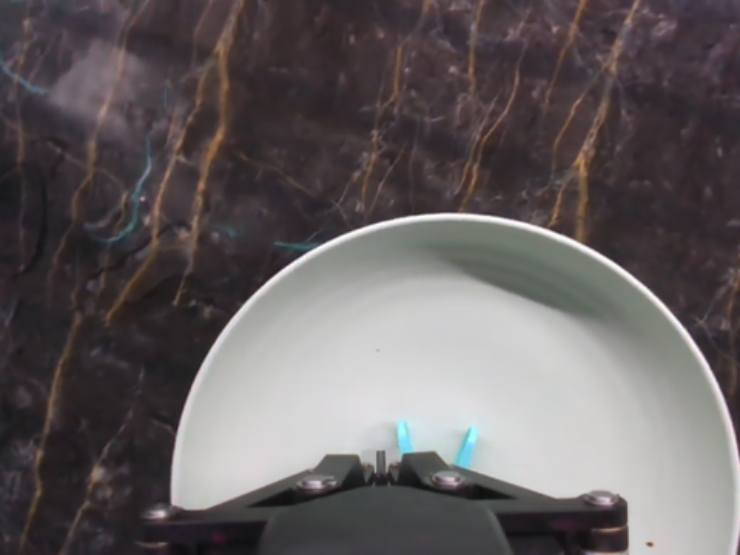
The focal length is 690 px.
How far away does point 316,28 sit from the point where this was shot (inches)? Around 10.6 inches.
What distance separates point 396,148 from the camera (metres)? Around 0.268 metres.
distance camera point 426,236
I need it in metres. Around 0.246 metres.
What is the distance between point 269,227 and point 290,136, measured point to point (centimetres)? Around 3.6 centimetres.
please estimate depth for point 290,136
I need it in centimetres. Around 27.1 centimetres.
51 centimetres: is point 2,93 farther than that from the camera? No.
